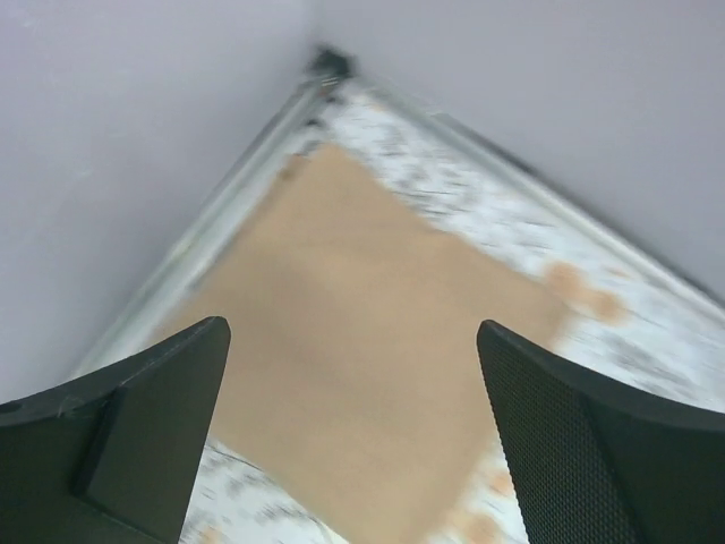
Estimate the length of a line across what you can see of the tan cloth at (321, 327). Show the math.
True size ≈ 25.8 cm
Edge pixels: (223, 258), (488, 443)
Size in the image = √((488 - 223)² + (443 - 258)²) = 323 px
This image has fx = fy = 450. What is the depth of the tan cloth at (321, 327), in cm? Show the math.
Depth = focal length · true size / size in the image = 450 · 25.8 / 323 = 35.9 cm
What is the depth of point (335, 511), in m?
0.33
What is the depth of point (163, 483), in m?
0.10
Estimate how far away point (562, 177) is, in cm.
37.0
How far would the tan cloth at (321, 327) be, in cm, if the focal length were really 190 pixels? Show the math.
Depth = focal length · true size / size in the image = 190 · 25.8 / 323 = 15.2 cm
